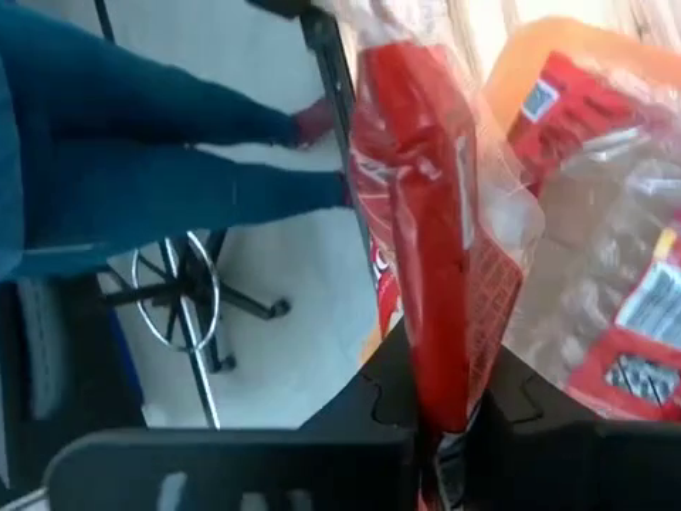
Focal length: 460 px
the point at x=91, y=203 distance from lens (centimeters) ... 62.8
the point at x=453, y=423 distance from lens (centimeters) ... 7.0
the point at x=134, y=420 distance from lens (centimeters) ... 193.9
